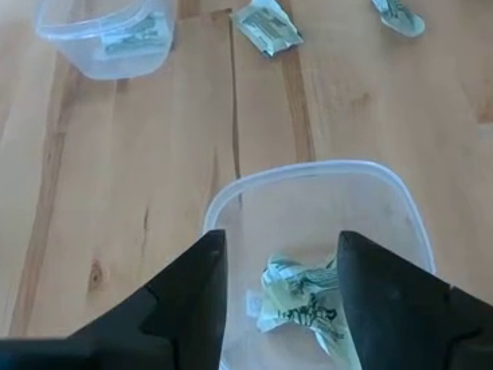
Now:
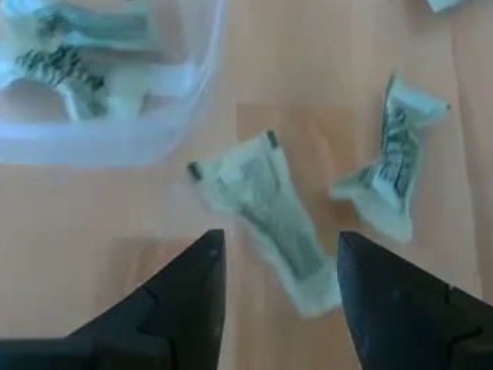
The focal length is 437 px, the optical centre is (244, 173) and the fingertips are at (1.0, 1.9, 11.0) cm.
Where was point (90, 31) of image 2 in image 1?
[324, 283]
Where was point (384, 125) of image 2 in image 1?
out of view
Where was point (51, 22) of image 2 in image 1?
[299, 283]
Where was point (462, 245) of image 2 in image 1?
out of view
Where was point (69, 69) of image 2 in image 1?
[313, 310]
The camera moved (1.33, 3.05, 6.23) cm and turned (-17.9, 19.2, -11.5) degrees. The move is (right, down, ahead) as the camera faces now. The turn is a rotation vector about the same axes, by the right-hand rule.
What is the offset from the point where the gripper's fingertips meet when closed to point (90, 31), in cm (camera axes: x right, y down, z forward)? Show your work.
Same point in image 1: (324, 283)
Lens distortion: small
Without the rotation = (324, 283) rotated by (17.9, -19.2, 11.5) degrees = (166, 142)
Disparity in y = 142 - 31 = 111 px
Pixels from centre = 142 - 173 = -31 px
Depth = (focal length * move down - pixels from centre * move ahead) / disparity = (437 * 3.05 - (-31) * 6.23) / 111 = (1332.85 - (-193.13)) / 111 = 1525.98 / 111 = 13.7 cm
Right of the camera = (x - centre x) * depth / focal length = (90 - 244) * 13.7 / 437 = -4.8 cm
Down from the camera = (y - centre y) * depth / focal length = (31 - 173) * 13.7 / 437 = -4.5 cm
Offset = (right, down, depth) - fingertips = (-4.8, -4.5, 13.7) - (1.0, 1.9, 11.0) = (-5.8, -6.4, 2.7) cm
Between the fingers? no
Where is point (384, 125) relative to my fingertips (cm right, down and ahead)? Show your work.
Same point in image 1: out of view, so can't triangulate
Depth ~ 15.2 cm
Right of the camera = (x - centre x) * depth / focal length = (384 - 244) * 15.2 / 437 = 4.9 cm
Down from the camera = (y - centre y) * depth / focal length = (125 - 173) * 15.2 / 437 = -1.7 cm
Offset = (right, down, depth) - fingertips = (4.9, -1.7, 15.2) - (1.0, 1.9, 11.0) = (3.9, -3.6, 4.2) cm
Between the fingers? no
